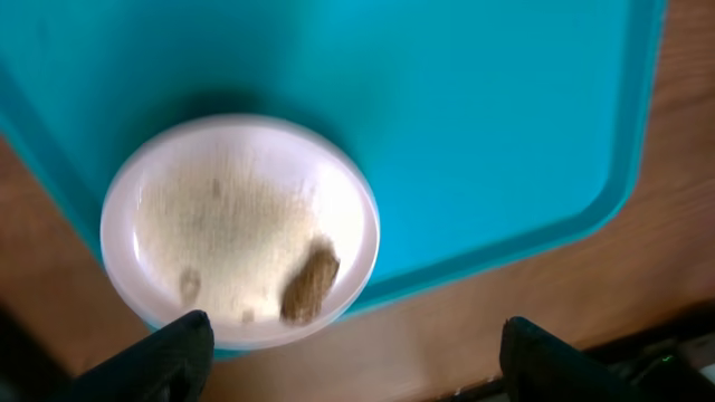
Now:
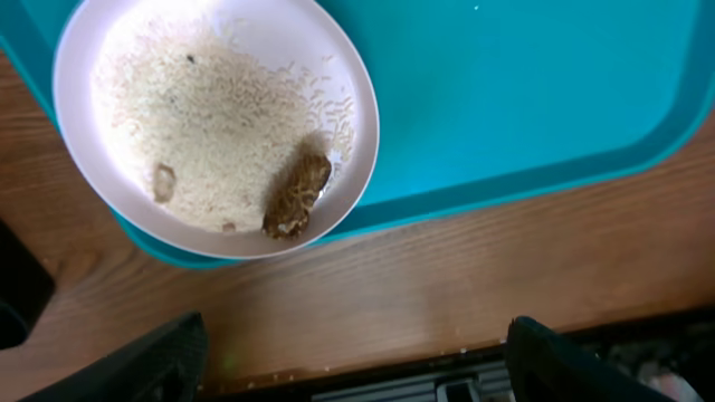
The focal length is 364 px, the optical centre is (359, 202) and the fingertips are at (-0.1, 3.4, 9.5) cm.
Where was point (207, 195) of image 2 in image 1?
[228, 297]
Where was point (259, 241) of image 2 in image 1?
[276, 330]
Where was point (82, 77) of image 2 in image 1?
[123, 213]
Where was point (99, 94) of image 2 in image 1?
[136, 223]
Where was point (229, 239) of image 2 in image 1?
[248, 330]
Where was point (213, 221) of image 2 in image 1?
[234, 317]
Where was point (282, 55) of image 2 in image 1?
[293, 180]
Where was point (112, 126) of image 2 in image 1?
[146, 248]
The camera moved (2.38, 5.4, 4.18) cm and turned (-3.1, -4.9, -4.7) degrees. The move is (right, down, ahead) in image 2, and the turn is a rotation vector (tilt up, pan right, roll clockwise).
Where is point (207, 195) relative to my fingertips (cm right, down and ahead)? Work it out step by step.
Same point in image 1: (228, 297)
Lens distortion: small
Corrected for the turn = (228, 297) rotated by (3.1, 4.9, 4.7) degrees = (257, 265)
Parallax in y = 265 - 195 = 70 px
Pixels from centre = 265 - 202 = 63 px
Depth = (focal length × move down - pixels from centre × move ahead) / parallax = (364 × 5.4 - 63 × 4.18) / 70 = (1965.6 - 263.34) / 70 = 1702.26 / 70 = 24.3 cm
Right of the camera = (x - centre x) × depth / focal length = (207 - 359) × 24.3 / 364 = -10.1 cm
Down from the camera = (y - centre y) × depth / focal length = (195 - 202) × 24.3 / 364 = -0.5 cm
Offset = (right, down, depth) - fingertips = (-10.1, -0.5, 24.3) - (-0.1, 3.4, 9.5) = (-10.0, -3.9, 14.8) cm
Is that point where the fingertips would close? no
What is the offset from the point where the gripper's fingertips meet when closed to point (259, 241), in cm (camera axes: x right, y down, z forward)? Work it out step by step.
Same point in image 1: (276, 330)
Lens distortion: small
Corrected for the turn = (276, 330) rotated by (3.1, 4.9, 4.7) degrees = (300, 301)
Parallax in y = 301 - 241 = 60 px
Pixels from centre = 301 - 202 = 99 px
Depth = (focal length × move down - pixels from centre × move ahead) / parallax = (364 × 5.4 - 99 × 4.18) / 60 = (1965.6 - 413.82) / 60 = 1551.78 / 60 = 25.9 cm
Right of the camera = (x - centre x) × depth / focal length = (259 - 359) × 25.9 / 364 = -7.1 cm
Down from the camera = (y - centre y) × depth / focal length = (241 - 202) × 25.9 / 364 = 2.8 cm
Offset = (right, down, depth) - fingertips = (-7.1, 2.8, 25.9) - (-0.1, 3.4, 9.5) = (-7.0, -0.6, 16.4) cm
Is that point where the fingertips would close? no
